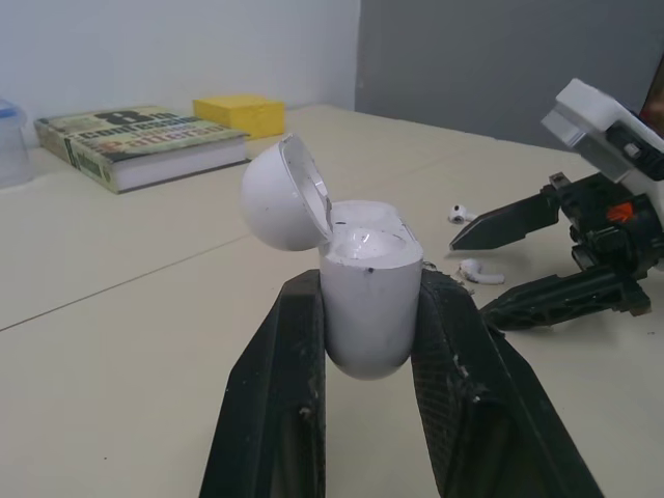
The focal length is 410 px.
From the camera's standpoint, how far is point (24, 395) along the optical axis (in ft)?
0.564

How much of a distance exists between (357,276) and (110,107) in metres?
0.615

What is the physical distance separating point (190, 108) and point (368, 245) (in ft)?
2.115

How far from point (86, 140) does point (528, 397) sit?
0.471 m

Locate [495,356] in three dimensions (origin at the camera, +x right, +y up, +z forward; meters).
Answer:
(0.026, -0.017, 0.065)

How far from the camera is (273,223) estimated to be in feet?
0.254

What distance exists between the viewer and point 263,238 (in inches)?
3.21

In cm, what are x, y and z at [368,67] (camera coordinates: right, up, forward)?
(8.0, 40.2, 88.9)

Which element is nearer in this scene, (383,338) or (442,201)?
(383,338)

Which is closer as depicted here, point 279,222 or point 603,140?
point 279,222

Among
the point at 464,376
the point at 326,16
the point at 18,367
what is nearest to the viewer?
the point at 464,376

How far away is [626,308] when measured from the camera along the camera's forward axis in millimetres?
198

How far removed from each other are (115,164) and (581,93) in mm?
359

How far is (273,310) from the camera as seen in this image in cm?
7.4

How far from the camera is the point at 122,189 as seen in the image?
0.384m

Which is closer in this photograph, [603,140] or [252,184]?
[252,184]

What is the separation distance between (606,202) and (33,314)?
0.314 meters

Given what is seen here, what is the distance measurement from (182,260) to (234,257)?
1.38 inches

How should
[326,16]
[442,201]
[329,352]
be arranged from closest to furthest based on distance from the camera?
1. [329,352]
2. [442,201]
3. [326,16]

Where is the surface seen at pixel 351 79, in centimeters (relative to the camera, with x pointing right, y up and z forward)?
(4.0, 36.1, 85.3)

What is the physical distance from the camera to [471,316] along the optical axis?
2.79 inches

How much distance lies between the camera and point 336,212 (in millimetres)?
89

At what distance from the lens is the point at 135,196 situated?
379 millimetres
